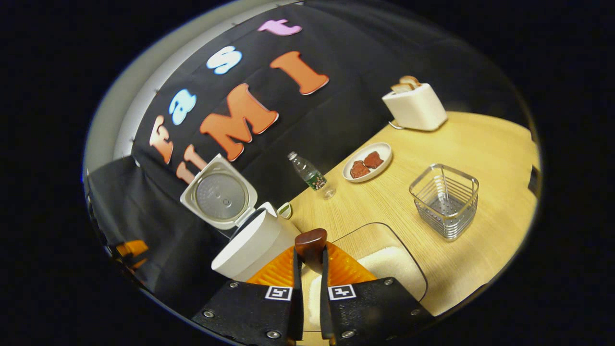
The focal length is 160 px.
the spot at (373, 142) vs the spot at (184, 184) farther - The spot at (184, 184).
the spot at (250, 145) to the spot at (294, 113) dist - 11 inches.
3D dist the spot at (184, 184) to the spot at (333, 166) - 39 inches.
